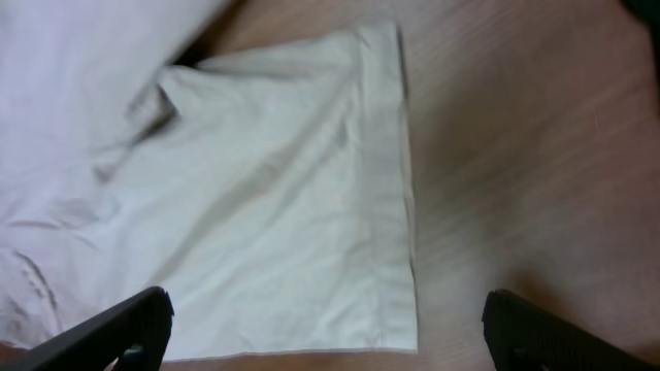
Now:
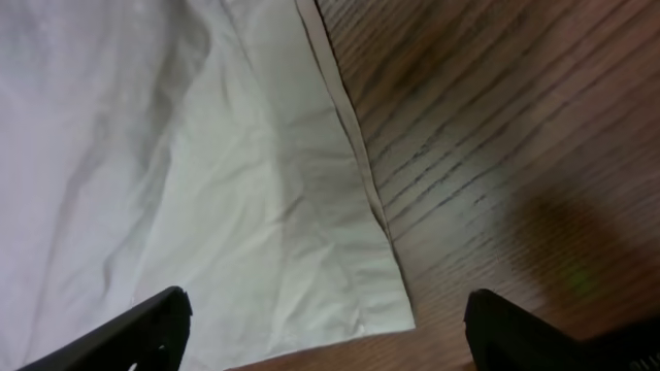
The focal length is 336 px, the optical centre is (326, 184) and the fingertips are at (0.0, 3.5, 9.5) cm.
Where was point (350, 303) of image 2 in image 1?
[376, 321]
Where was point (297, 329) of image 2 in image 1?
[333, 332]
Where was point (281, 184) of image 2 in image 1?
[354, 231]
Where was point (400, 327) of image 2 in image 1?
[407, 346]
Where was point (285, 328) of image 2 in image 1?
[324, 329]
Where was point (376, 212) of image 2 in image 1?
[412, 262]
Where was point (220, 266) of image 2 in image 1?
[293, 274]
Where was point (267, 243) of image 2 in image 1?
[332, 266]
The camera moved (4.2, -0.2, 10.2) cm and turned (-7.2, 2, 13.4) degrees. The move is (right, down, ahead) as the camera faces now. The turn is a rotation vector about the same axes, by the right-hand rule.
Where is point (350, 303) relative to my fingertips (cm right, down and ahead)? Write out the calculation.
Same point in image 1: (376, 321)
Lens distortion: small
Corrected for the turn = (376, 321) rotated by (7.2, -2, -13.4) degrees = (387, 261)
Shift in y = 261 - 303 = -42 px
Pixels from centre = 261 - 184 = 77 px
Depth = (focal length × move down - pixels from centre × move ahead) / shift = (336 × (-0.2) - 77 × 10.2) / (-42) = (-67.2 - 785.4) / (-42) = -852.6 / (-42) = 20.3 cm
Right of the camera = (x - centre x) × depth / focal length = (350 - 326) × 20.3 / 336 = 1.5 cm
Down from the camera = (y - centre y) × depth / focal length = (303 - 184) × 20.3 / 336 = 7.2 cm
Offset = (right, down, depth) - fingertips = (1.5, 7.2, 20.3) - (0.0, 3.5, 9.5) = (1.5, 3.7, 10.8) cm
Between the fingers? no
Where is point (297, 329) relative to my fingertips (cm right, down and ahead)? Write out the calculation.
Same point in image 1: (333, 332)
Lens distortion: small
Corrected for the turn = (333, 332) rotated by (7.2, -2, -13.4) degrees = (349, 280)
Shift in x = 349 - 297 = 52 px
Pixels from centre = 349 - 326 = 23 px
Depth = (focal length × move right - pixels from centre × move ahead) / shift = (336 × 4.2 - 23 × 10.2) / 52 = (1411.2 - 234.6) / 52 = 1176.6 / 52 = 22.6 cm
Right of the camera = (x - centre x) × depth / focal length = (297 - 326) × 22.6 / 336 = -2.0 cm
Down from the camera = (y - centre y) × depth / focal length = (329 - 184) × 22.6 / 336 = 9.8 cm
Offset = (right, down, depth) - fingertips = (-2.0, 9.8, 22.6) - (0.0, 3.5, 9.5) = (-2.0, 6.3, 13.1) cm
Between the fingers? no
